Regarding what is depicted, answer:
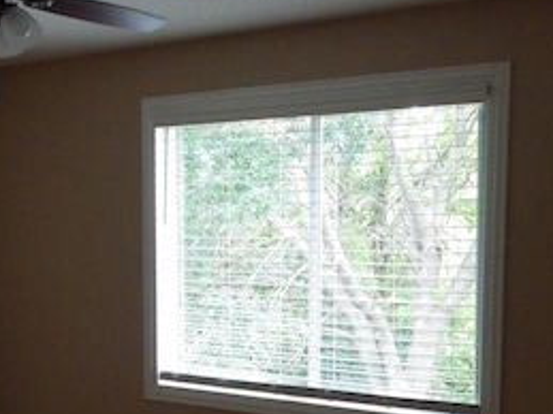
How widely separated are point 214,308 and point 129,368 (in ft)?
2.12

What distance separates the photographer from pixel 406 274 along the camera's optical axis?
4.04 m

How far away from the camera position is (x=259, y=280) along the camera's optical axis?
447cm

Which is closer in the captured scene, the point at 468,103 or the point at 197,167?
the point at 468,103

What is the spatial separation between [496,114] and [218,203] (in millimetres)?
1512

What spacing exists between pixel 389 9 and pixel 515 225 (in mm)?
1125

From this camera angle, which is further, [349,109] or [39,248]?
[39,248]

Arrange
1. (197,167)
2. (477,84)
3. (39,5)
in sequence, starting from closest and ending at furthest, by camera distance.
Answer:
(39,5) → (477,84) → (197,167)

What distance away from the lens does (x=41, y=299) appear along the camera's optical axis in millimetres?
5090

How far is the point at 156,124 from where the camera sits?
470 cm

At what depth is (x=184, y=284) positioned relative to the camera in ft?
15.5

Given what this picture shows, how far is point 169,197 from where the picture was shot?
4.73 m

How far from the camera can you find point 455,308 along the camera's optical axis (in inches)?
155

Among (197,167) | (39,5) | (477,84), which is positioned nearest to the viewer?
(39,5)

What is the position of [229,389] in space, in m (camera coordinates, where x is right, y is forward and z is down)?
(-0.25, 4.48, 0.99)

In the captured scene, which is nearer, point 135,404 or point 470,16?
point 470,16

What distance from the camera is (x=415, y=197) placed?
404 centimetres

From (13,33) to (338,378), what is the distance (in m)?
2.33

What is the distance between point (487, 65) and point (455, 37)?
0.20 metres

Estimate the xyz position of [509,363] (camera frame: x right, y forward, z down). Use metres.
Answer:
(1.01, 3.77, 0.69)

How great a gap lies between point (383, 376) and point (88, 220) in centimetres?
197

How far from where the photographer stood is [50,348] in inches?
199

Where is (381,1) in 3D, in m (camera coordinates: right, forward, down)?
(0.44, 3.87, -0.88)
